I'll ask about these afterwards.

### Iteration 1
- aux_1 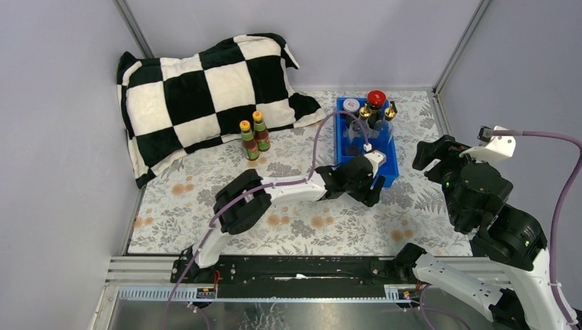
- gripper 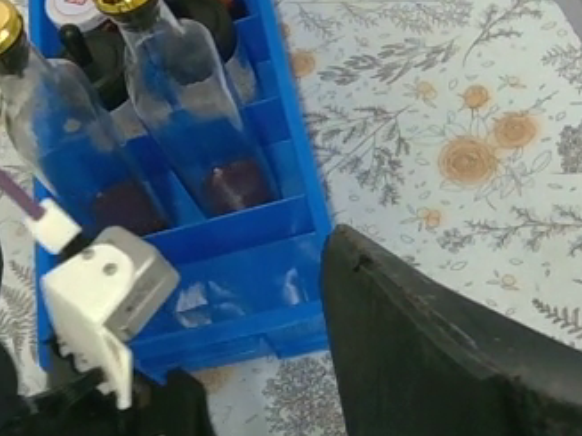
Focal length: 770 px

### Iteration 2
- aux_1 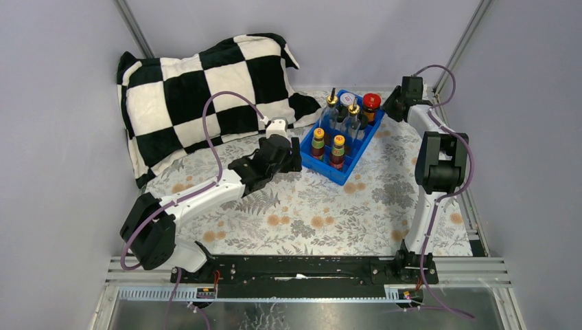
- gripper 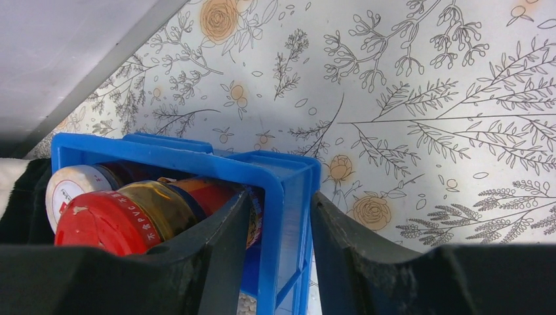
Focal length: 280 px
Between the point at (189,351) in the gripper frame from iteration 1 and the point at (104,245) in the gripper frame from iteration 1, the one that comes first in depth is the point at (104,245) in the gripper frame from iteration 1.
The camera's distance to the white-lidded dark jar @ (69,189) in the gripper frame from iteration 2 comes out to 18.4 cm.
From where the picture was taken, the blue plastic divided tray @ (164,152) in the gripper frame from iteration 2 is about 16.3 cm away.
